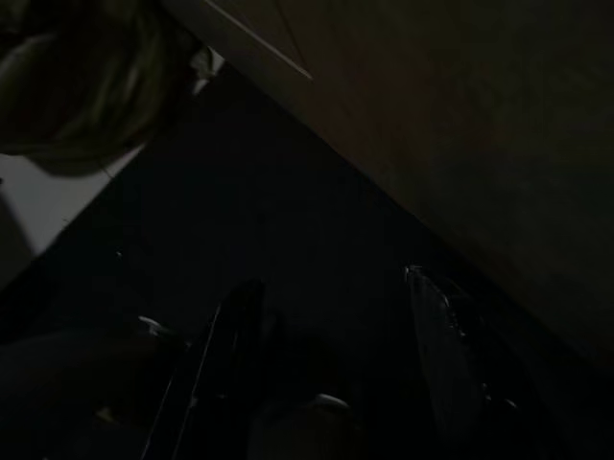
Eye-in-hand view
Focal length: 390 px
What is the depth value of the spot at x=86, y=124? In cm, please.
roughly 84.7 centimeters

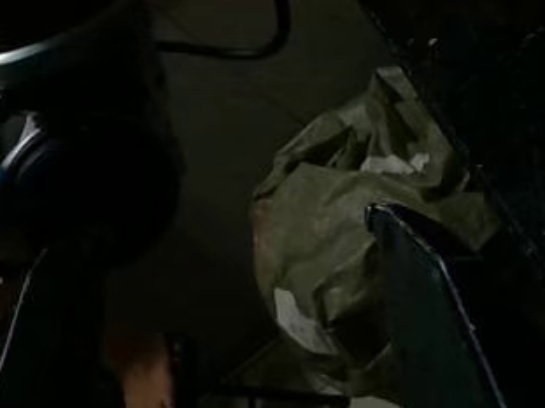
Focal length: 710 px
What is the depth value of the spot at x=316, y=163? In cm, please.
roughly 106.6 centimeters

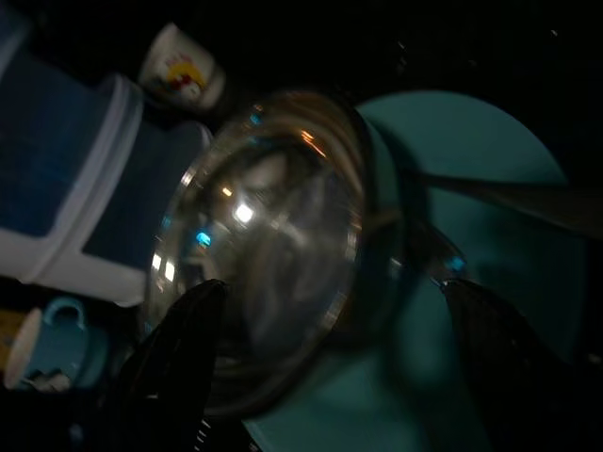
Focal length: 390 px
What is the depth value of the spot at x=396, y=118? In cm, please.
roughly 22.1 centimeters

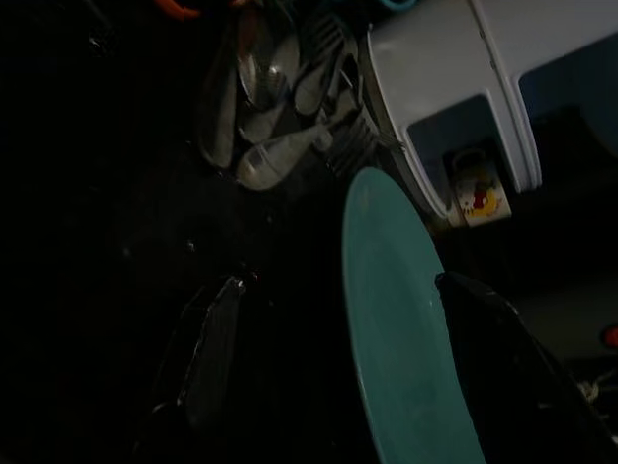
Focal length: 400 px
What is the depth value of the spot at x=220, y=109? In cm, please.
roughly 15.7 centimeters

